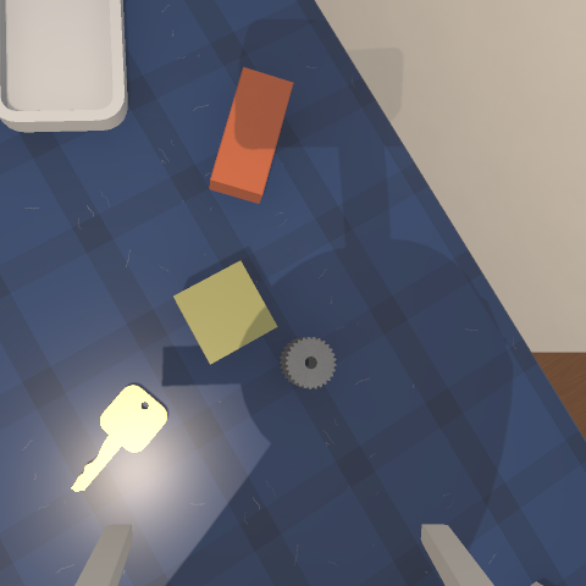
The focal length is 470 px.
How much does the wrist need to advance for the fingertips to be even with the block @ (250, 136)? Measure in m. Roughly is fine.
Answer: Along where the gripper points, the separation between its tips and the block @ (250, 136) is 0.15 metres.
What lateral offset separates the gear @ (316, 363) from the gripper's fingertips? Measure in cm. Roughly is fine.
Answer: Seen from the wrist camera, the gear @ (316, 363) is offset from the fingertips by 3 centimetres to the right.
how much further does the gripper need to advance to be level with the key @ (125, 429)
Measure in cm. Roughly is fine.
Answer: The fingertips would come level with the key @ (125, 429) after a forward move of 11 centimetres.
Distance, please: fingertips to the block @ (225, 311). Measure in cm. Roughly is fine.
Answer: From the end effector fingertips to the block @ (225, 311) it is 11 centimetres.
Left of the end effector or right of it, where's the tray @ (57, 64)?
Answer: The lateral correction needed for the tray @ (57, 64) is to the left.
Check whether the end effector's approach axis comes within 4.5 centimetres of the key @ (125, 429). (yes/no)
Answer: No
